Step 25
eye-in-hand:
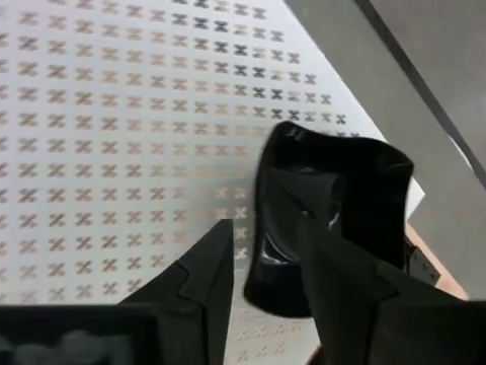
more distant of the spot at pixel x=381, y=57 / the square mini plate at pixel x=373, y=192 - The spot at pixel x=381, y=57.
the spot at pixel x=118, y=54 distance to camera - 16 centimetres.
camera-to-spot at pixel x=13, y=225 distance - 14 centimetres.
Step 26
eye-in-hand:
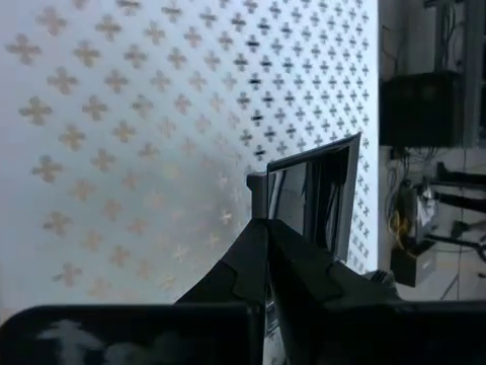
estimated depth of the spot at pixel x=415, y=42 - 255 centimetres.
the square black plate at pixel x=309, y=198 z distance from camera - 13 centimetres.
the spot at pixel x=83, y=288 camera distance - 10 centimetres.
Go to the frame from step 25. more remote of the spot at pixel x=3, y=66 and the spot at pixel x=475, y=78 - The spot at pixel x=475, y=78.
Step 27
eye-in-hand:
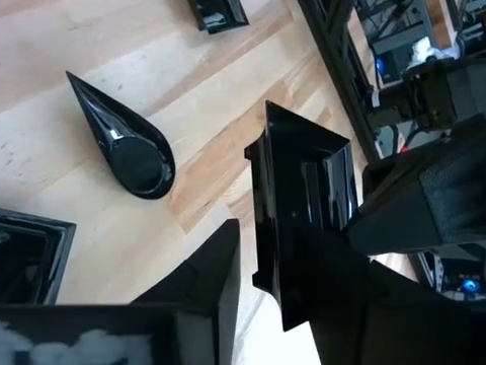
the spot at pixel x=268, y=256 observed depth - 11 centimetres.
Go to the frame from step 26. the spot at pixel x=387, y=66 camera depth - 233 centimetres.
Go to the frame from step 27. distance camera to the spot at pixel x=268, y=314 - 31 centimetres.
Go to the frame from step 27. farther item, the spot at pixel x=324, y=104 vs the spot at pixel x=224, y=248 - The spot at pixel x=324, y=104.
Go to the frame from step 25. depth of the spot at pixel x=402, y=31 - 156 centimetres.
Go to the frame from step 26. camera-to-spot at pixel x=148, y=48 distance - 11 centimetres.
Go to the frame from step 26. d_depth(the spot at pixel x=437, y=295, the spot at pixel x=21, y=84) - 312 centimetres.
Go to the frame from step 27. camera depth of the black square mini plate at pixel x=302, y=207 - 11 centimetres.
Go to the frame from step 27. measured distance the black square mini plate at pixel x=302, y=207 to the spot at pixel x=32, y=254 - 15 centimetres.
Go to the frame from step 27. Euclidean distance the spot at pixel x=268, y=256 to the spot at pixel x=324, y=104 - 37 centimetres.
